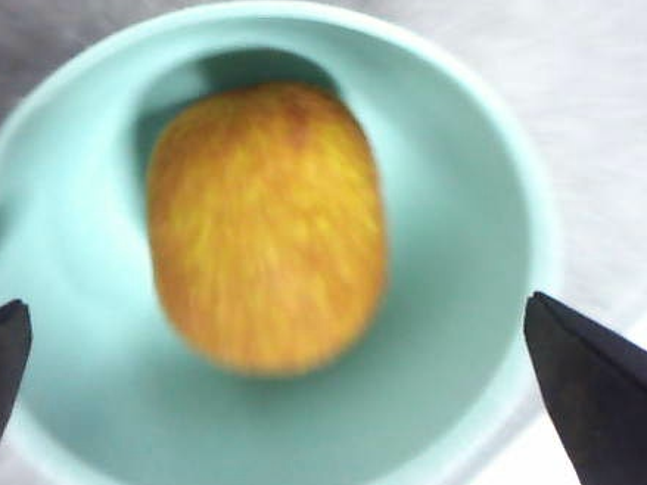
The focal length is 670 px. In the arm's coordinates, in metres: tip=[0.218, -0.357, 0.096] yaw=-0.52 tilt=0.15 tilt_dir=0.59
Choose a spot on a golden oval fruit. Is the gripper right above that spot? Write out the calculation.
Golden oval fruit: pixel (267, 227)
Where the gripper would land: (277, 262)
Offset right in the image ≈ -0.002 m
Offset up in the image ≈ 0.008 m
Image right, in the arm's axes = (cos(yaw), sin(yaw)) = (cos(-0.52), sin(-0.52)) = (0.868, -0.497)
Image up, in the arm's axes = (-sin(yaw), cos(yaw)) = (0.497, 0.868)
Move = offset right × image right + offset up × image up = -0.002 × (0.868, -0.497) + 0.008 × (0.497, 0.868) = (0.002, 0.008) m
Goal = tip + move = (0.218, -0.357) + (0.002, 0.008) = (0.220, -0.349) m
Length of the move = √(0.002² + 0.008²) = 0.008 m
Lined up (within 0.02 m)? 0.008 < 0.02, so yes
